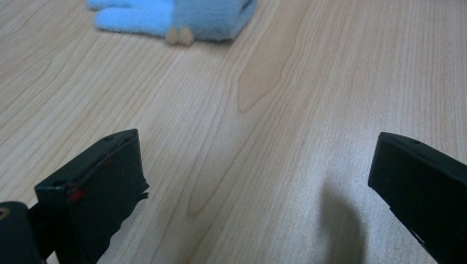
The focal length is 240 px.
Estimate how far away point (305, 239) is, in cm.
9.7
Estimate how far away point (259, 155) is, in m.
0.116
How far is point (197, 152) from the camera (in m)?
0.118
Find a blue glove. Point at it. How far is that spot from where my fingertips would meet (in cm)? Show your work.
Where the fingertips would meet: pixel (255, 145), depth ≈ 11.2 cm
Blue glove: pixel (184, 20), depth ≈ 15.0 cm
Ahead = object depth − fingertip depth = 15.0 − 11.2 = 3.8 cm
Right of the fingertips ≈ -4.1 cm
Down from the fingertips ≈ -7.7 cm
Straight-line distance = √(ahead² + right² + down²) = √(3.8² + (-4.1)² + (-7.7)²) = 9.5 cm
